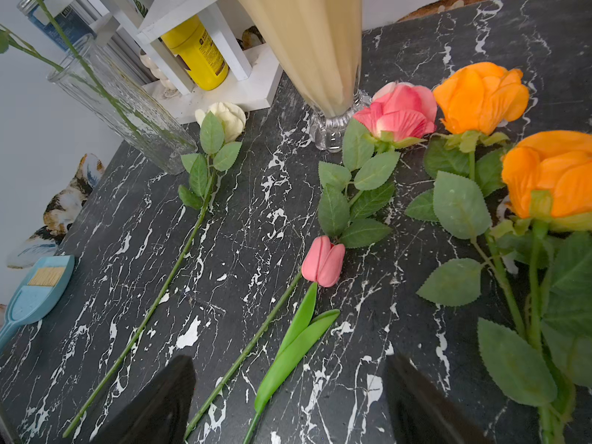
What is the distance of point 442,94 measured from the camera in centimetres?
24.6

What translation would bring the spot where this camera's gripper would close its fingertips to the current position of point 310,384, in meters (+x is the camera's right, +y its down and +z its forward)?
(0.011, 0.087, 0.133)

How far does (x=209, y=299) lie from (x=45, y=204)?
0.550 metres

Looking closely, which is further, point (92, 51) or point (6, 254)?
point (6, 254)

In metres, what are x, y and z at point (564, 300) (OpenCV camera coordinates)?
(0.192, 0.052, 0.182)

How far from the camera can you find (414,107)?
0.842 ft

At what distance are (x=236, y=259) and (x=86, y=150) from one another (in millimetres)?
585

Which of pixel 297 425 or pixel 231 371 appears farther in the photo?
pixel 231 371

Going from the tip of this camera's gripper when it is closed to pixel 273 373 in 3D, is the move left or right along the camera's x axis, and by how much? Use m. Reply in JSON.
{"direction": "left", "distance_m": 0.024}

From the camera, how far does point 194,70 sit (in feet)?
1.521

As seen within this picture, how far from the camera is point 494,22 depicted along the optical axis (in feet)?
1.018

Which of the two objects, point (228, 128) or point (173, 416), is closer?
point (173, 416)

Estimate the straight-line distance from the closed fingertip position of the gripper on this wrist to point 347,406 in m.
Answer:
0.153

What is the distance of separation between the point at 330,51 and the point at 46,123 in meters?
0.689

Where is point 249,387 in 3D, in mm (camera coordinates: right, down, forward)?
(-47, 156, 247)

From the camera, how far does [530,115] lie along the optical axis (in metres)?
0.249

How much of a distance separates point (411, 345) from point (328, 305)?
0.254 feet

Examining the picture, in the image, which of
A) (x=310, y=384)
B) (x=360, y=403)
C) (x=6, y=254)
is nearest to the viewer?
(x=360, y=403)

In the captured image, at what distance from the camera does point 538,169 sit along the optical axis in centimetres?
18.4

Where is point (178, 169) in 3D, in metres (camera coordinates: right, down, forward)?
(-0.218, -0.090, 0.454)

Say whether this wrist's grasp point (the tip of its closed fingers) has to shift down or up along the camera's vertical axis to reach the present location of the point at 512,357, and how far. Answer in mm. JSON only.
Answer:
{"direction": "down", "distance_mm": 29}

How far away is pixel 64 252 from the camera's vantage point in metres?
0.509

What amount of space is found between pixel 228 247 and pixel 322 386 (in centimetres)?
19.1

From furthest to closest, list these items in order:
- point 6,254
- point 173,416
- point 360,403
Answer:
1. point 6,254
2. point 360,403
3. point 173,416

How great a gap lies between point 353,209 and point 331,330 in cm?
11.9

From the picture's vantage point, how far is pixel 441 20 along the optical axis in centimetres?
34.7

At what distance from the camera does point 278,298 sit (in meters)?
0.274
